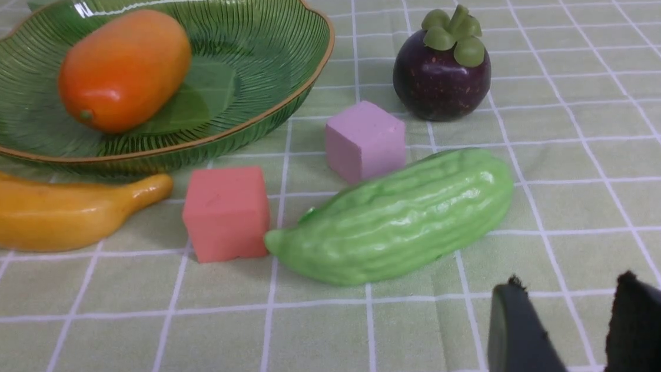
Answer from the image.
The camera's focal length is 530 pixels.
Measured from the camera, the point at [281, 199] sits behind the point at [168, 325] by 6.1 centimeters.
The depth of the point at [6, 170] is 35.1 centimeters.
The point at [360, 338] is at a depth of 24.8 centimeters.
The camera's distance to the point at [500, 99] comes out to 38.4 centimeters.
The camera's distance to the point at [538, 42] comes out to 44.0 centimeters.
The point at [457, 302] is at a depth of 25.9 centimeters.
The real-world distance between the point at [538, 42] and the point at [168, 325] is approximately 36.1 centimeters.
